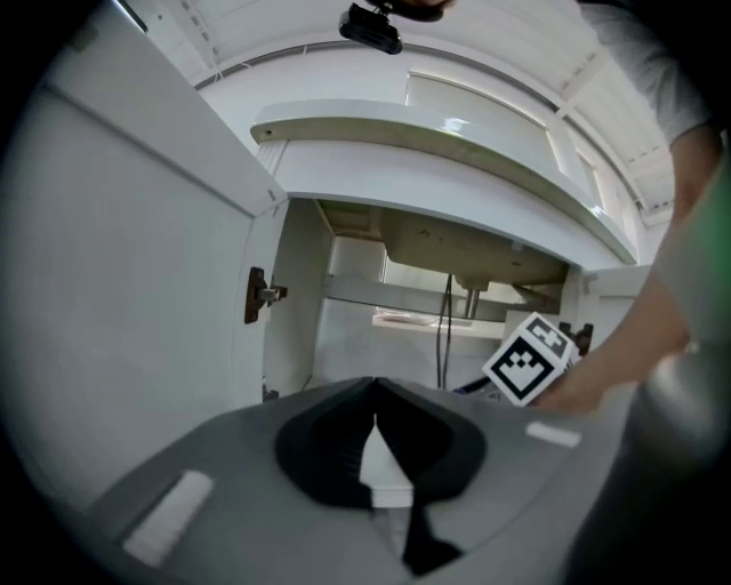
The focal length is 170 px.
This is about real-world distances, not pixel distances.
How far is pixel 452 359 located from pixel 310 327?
559 mm

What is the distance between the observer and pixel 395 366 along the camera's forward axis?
62.0cm

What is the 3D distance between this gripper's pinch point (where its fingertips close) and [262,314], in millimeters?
157

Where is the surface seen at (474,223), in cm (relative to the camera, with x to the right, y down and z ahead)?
(13.2, -8.4, 18.4)

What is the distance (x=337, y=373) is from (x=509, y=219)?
66.6 centimetres

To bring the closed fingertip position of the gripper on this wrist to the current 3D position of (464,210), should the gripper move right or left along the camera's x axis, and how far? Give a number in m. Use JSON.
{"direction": "right", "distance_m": 0.109}

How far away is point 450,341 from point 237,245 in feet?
2.307

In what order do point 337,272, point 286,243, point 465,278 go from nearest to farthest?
point 286,243
point 465,278
point 337,272

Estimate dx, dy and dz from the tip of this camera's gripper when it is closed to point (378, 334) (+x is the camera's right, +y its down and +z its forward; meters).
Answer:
(0.034, 0.105, 0.514)

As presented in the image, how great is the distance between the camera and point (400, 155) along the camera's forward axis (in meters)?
0.174

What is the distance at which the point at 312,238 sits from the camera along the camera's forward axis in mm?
381

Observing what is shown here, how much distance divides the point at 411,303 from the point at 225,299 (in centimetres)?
55.2

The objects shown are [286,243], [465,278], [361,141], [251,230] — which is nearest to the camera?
[251,230]

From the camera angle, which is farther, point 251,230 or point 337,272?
point 337,272

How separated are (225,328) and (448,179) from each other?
29.0 centimetres

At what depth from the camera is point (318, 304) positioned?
21.11 inches

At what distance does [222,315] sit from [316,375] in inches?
21.12

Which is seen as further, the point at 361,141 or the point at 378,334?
the point at 378,334

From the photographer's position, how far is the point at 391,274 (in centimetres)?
63.6

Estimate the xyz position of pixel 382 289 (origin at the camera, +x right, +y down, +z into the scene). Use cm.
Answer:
(5.2, -0.7, 59.7)

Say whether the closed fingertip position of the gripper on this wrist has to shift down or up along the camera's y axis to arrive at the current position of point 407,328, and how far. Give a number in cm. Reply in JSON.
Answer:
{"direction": "down", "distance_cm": 8.8}

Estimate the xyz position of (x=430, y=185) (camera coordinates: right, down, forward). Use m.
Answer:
(0.074, -0.125, 0.178)

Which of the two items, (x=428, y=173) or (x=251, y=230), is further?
(x=428, y=173)

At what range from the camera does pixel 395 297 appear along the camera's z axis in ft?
1.965

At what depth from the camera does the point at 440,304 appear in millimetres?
605

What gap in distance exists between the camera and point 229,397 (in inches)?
5.11

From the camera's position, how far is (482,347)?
0.630m
